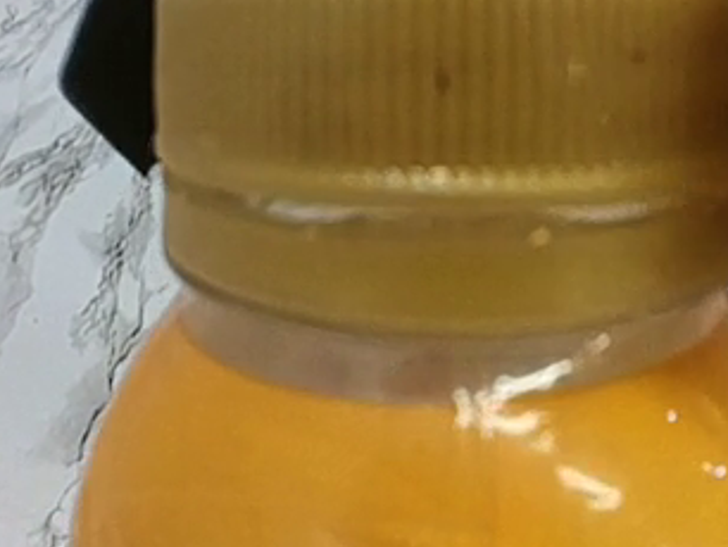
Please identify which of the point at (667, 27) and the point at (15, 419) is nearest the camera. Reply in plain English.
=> Out of the point at (667, 27) and the point at (15, 419), closest to the camera is the point at (667, 27).
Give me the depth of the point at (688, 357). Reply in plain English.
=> The photo places the point at (688, 357) at a depth of 61 millimeters.
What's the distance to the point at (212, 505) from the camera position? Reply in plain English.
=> The camera depth at the point at (212, 505) is 60 millimeters.
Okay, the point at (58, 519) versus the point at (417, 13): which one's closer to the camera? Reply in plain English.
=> Of the point at (58, 519) and the point at (417, 13), the one in front from the camera's view is the point at (417, 13).
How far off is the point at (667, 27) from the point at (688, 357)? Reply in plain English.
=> Straight-line distance, the point at (688, 357) to the point at (667, 27): 27 millimeters.
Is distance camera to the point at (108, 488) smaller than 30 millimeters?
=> no
